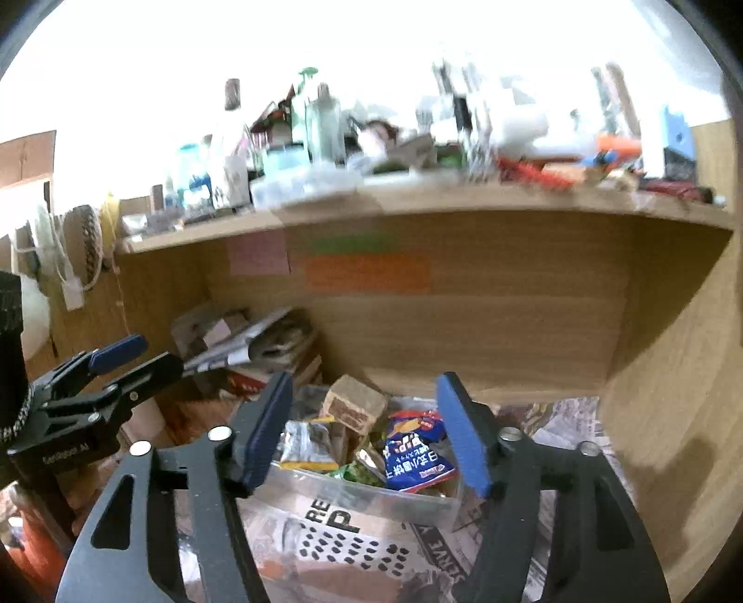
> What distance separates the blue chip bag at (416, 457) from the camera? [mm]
251mm
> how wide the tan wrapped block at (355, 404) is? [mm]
75mm
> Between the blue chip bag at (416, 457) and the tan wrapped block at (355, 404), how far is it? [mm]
117mm
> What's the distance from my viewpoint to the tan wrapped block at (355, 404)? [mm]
347mm
